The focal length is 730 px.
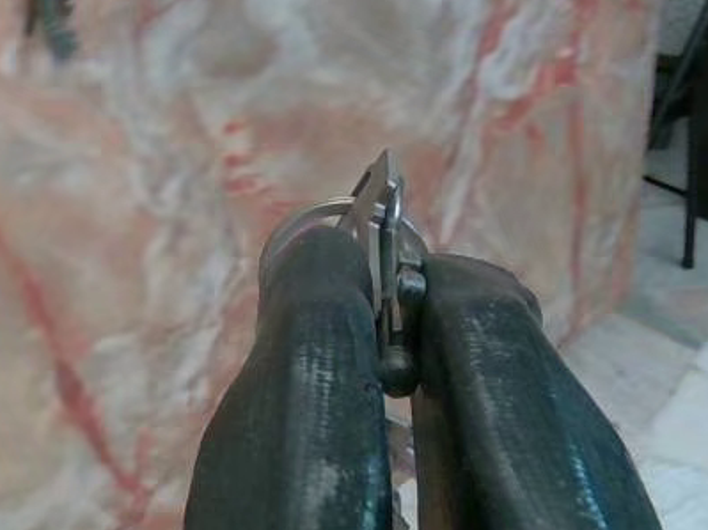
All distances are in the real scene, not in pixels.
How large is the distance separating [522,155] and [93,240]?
17.47 inches

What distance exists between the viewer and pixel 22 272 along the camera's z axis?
0.408m

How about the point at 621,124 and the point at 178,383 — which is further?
the point at 621,124

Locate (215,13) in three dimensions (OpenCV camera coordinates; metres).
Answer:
(-0.086, -0.155, 0.433)

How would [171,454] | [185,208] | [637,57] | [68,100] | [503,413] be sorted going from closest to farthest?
[503,413] → [68,100] → [185,208] → [171,454] → [637,57]

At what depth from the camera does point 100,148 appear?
16.29 inches

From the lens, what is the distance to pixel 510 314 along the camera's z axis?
0.075 metres

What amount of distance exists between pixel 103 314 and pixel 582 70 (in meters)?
0.540

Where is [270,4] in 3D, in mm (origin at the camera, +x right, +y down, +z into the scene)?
(-54, -169, 457)

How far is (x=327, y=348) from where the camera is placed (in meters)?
0.067

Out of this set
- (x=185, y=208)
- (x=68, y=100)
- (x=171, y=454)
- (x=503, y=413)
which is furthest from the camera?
(x=171, y=454)

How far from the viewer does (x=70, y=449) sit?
46.6 centimetres

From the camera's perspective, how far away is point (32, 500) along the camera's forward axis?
46.2cm

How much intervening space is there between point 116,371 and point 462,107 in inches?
14.18

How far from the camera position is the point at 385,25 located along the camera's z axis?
531 millimetres

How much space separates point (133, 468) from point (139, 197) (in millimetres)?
199

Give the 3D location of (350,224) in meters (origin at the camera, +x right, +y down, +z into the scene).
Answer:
(-0.001, -0.006, 0.104)

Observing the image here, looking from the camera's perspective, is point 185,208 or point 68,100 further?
point 185,208

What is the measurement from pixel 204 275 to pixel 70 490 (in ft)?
0.549

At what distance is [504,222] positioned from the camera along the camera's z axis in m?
0.738

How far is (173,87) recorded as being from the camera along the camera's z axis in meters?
0.431

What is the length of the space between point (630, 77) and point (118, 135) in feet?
2.010

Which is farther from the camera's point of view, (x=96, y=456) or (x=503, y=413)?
(x=96, y=456)
